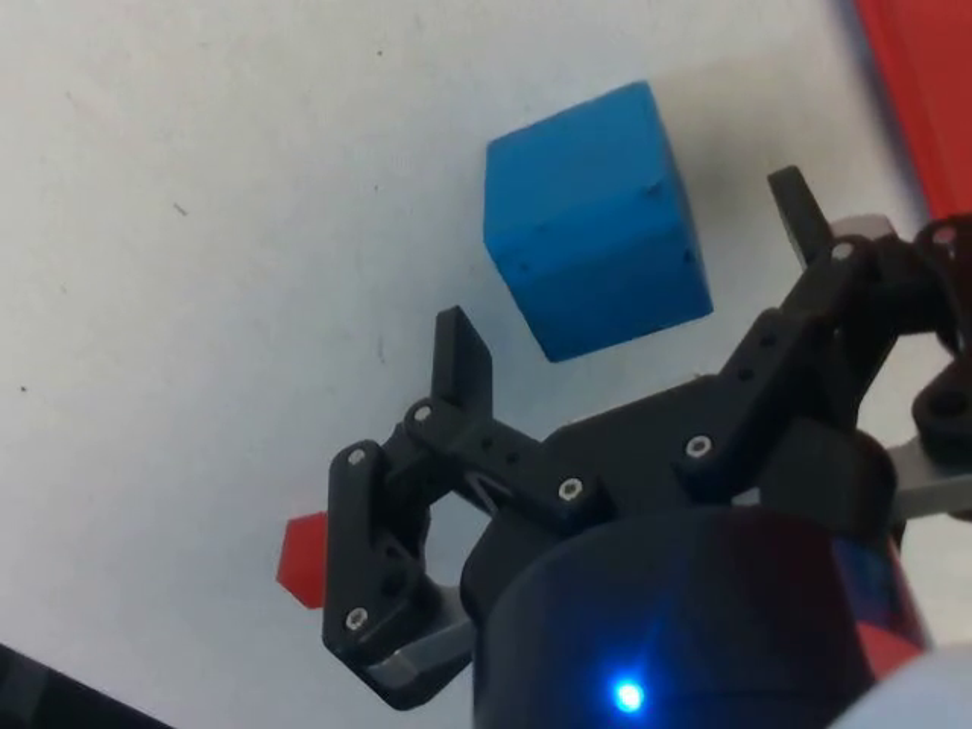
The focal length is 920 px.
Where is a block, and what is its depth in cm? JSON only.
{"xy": [596, 216], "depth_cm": 23.4}
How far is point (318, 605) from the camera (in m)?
0.41
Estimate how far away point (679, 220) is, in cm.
23.4
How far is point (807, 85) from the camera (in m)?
0.26
